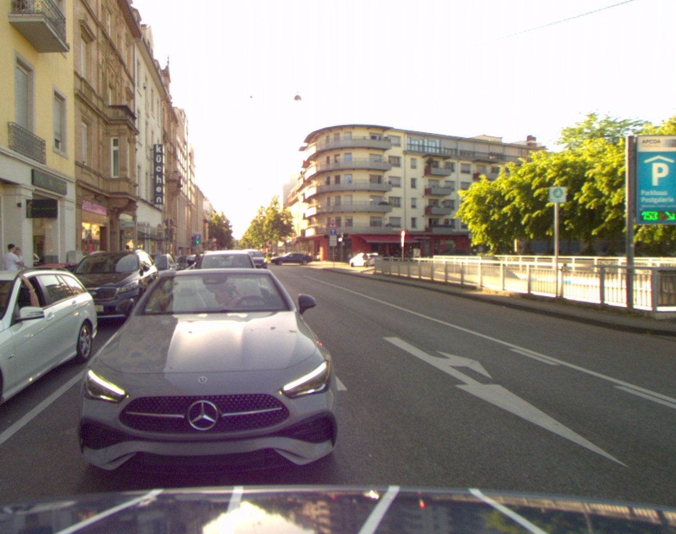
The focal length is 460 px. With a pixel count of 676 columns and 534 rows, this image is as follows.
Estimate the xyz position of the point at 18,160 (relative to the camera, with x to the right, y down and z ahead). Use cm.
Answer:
(-959, -320, 1207)

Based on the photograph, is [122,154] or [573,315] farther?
[122,154]

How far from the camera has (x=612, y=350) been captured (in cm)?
910

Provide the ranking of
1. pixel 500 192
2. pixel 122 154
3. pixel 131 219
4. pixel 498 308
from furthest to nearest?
1. pixel 500 192
2. pixel 131 219
3. pixel 122 154
4. pixel 498 308

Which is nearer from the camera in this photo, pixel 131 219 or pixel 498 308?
pixel 498 308

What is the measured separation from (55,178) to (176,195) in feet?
106

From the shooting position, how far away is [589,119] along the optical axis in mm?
48272

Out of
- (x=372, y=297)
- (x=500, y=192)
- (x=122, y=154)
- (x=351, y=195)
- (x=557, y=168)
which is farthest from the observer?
(x=351, y=195)

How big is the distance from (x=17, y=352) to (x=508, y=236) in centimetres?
3348

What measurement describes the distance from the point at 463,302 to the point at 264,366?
45.0ft

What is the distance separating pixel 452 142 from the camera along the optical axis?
7251 centimetres

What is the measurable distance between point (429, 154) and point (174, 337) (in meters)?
68.5

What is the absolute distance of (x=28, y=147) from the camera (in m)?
12.9

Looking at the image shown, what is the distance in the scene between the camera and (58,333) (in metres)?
5.14

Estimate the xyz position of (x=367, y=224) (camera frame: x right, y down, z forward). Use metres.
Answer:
(3.15, -5.72, 63.54)

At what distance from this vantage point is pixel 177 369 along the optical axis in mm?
3043

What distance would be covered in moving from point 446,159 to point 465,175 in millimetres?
4520

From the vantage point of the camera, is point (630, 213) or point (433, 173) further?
point (433, 173)

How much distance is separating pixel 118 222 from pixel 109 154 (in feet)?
12.8

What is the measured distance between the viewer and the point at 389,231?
6400cm

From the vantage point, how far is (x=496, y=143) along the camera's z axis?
256 feet

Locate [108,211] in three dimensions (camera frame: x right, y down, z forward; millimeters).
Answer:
(-11814, -2820, 21624)

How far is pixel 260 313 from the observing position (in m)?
5.35
